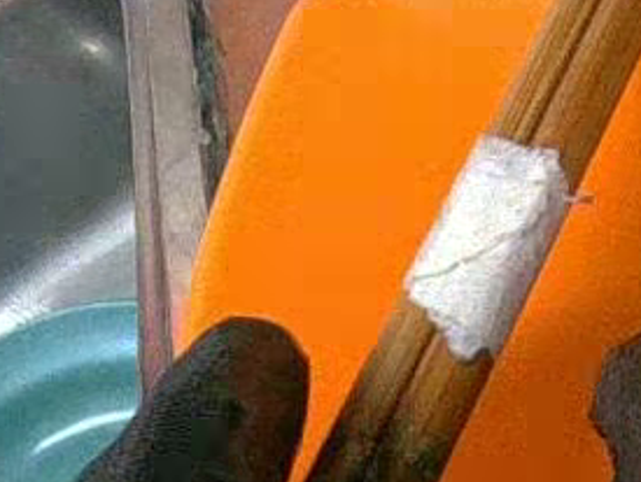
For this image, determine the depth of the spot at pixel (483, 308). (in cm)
Measured from the camera, the spot at pixel (483, 308) is 10.4cm away.
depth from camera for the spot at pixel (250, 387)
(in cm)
The range from the camera to the spot at pixel (250, 387) is 9.2cm.
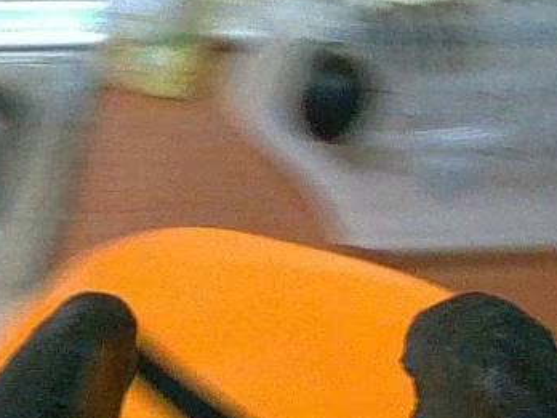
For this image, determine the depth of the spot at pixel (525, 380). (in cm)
Measured from the camera, the spot at pixel (525, 380) is 7.3cm away.
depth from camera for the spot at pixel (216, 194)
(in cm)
The range from the camera to the spot at pixel (216, 194) is 33.5cm.
